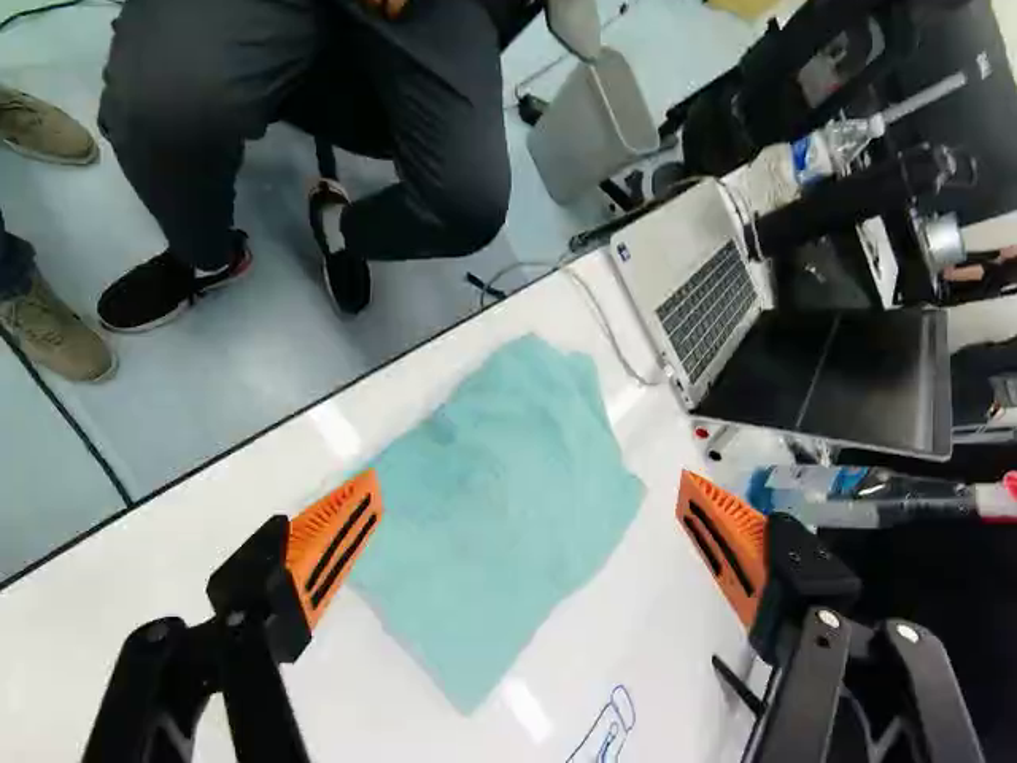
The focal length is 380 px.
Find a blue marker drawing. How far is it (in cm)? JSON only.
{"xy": [601, 735], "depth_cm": 31.5}
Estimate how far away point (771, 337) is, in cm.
54.2
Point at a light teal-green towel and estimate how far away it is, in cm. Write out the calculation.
Location: (510, 496)
Edge pixels: (383, 620), (607, 422)
Apparent size = sqrt((607 - 383)^2 + (620 - 422)^2) = 299 px
Real size: about 22.7 cm
Depth = focal length * real size / apparent size = 380 * 22.7 / 299 = 28.8 cm
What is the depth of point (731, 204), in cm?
60.9
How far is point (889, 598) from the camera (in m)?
0.411
